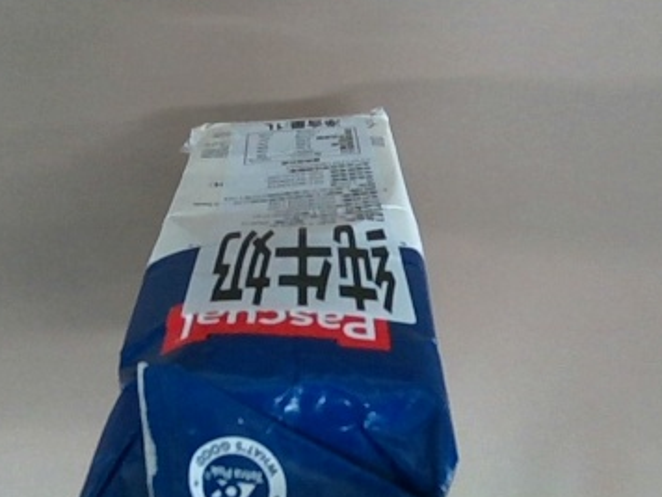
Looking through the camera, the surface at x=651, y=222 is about 0.366 m away.
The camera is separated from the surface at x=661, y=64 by 0.324 m.
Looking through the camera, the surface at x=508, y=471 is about 0.459 m away.
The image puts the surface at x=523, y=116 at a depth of 0.337 m.
